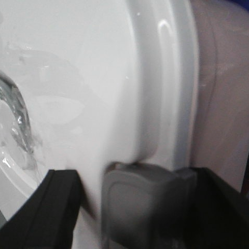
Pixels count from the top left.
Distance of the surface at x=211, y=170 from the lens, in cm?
10.0 centimetres

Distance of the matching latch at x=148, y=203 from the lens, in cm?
7.8 centimetres

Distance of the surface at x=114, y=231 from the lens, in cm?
9.3 centimetres

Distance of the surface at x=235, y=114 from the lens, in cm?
11.3 centimetres

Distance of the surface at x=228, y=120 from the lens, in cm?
11.1 centimetres

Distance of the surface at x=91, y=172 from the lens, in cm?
10.6 centimetres

